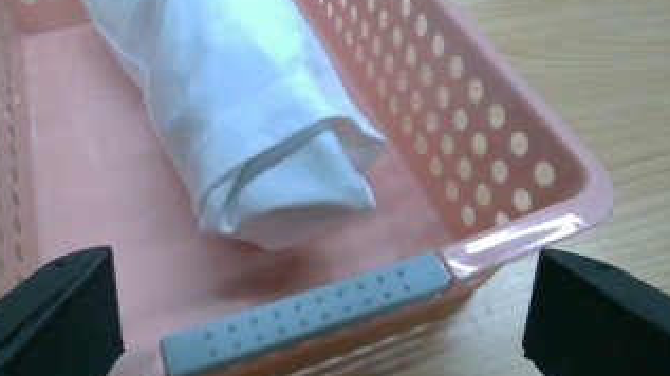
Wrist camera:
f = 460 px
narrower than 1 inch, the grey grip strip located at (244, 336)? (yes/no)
yes
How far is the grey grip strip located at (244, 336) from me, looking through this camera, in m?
0.116
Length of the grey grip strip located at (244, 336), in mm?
78
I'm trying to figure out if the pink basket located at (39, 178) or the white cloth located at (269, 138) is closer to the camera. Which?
white cloth
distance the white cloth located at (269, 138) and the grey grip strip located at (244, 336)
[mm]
80
